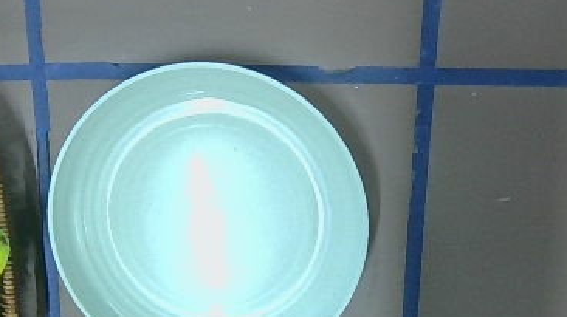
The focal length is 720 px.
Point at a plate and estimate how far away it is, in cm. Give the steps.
Position in the image: (208, 215)
Endpoints: (48, 219), (367, 219)
Size in the image = 367 - 48 = 319 px
Real size ≈ 19.7 cm
Depth = focal length * real size / size in the image = 720 * 19.7 / 319 = 44.5 cm
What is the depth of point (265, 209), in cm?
45.1
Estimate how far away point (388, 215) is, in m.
0.451
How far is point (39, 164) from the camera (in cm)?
46.8
